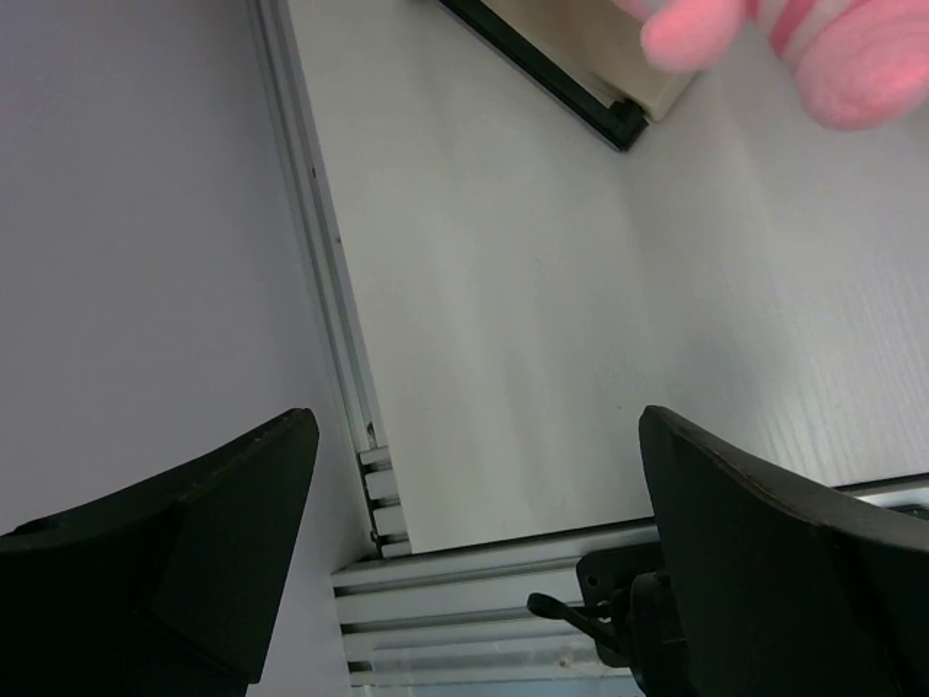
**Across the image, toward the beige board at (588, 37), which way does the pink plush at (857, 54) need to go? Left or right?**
left

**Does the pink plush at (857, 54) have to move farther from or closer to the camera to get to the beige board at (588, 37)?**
farther

